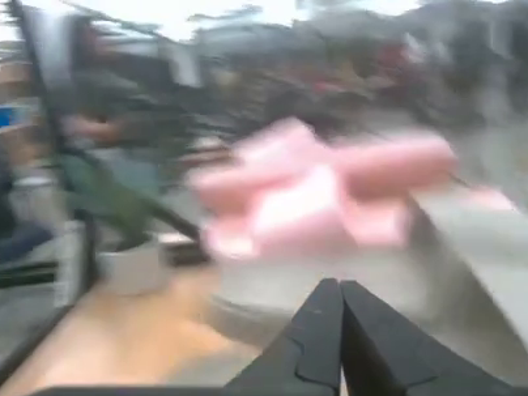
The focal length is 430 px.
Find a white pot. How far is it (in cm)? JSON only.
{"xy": [135, 268], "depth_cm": 67.3}
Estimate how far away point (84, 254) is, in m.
0.737
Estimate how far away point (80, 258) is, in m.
0.727
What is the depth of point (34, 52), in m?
0.648
